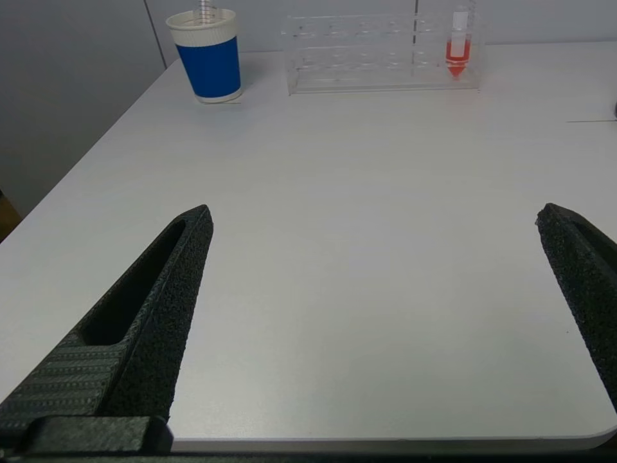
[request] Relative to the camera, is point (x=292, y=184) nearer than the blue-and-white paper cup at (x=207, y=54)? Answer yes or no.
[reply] Yes.
